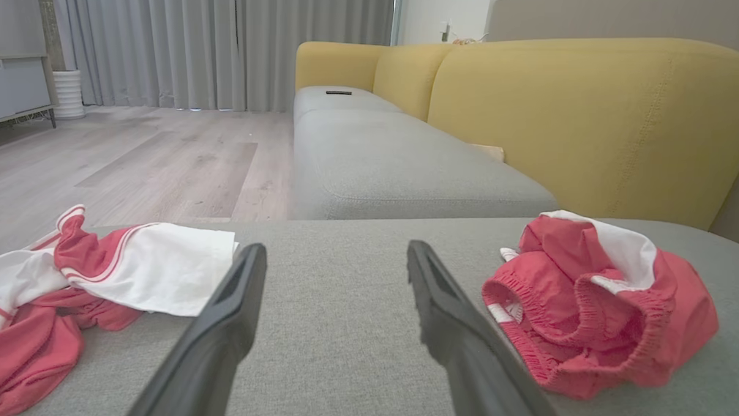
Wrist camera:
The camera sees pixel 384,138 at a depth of 107.6 centimetres.
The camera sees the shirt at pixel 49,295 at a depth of 24.1 centimetres.
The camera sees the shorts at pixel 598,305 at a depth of 25.6 centimetres.
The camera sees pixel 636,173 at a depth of 75.6 centimetres.
